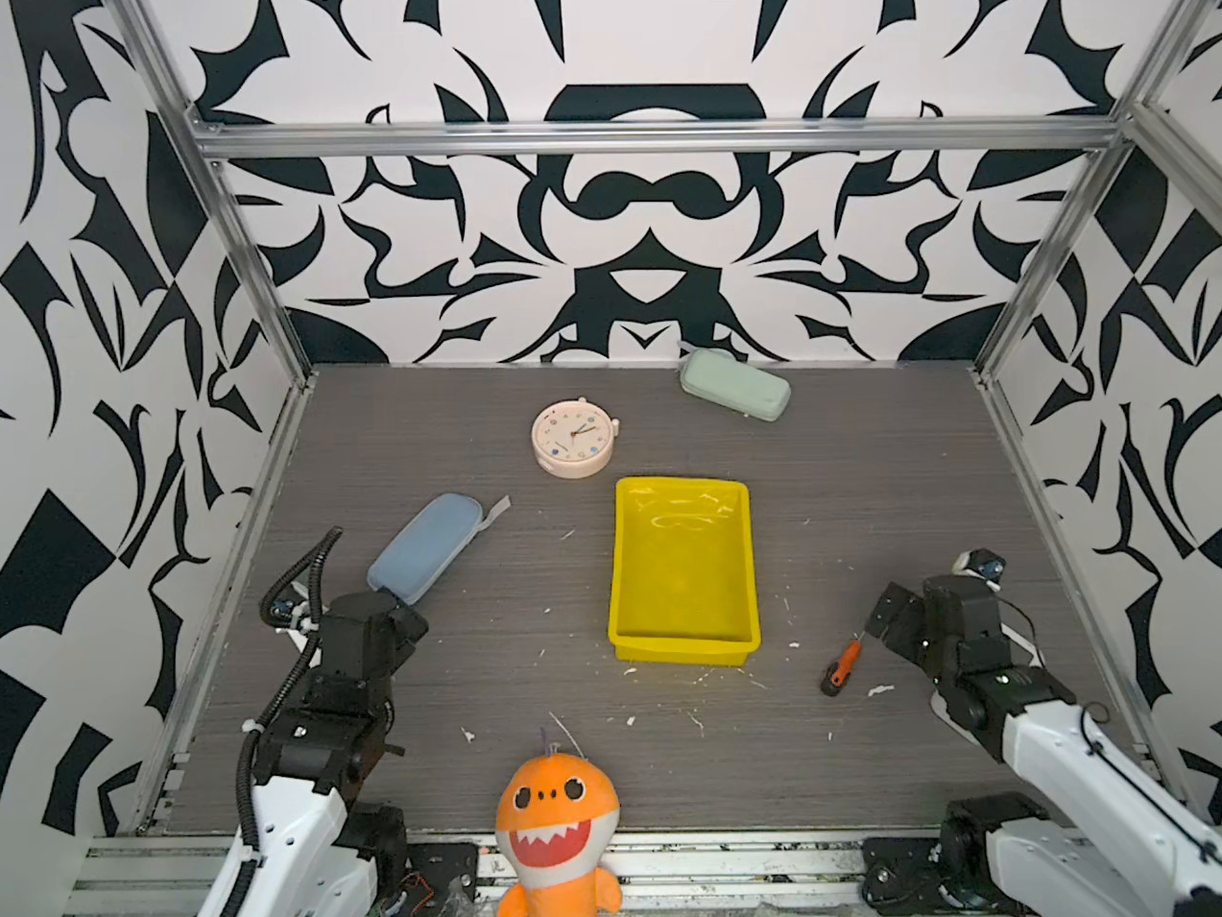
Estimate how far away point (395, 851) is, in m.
0.668
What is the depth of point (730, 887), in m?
0.756
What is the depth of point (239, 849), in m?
0.499
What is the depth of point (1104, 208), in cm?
101.2
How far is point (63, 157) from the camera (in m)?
0.752
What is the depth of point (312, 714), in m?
0.586
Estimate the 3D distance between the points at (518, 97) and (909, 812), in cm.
97.2
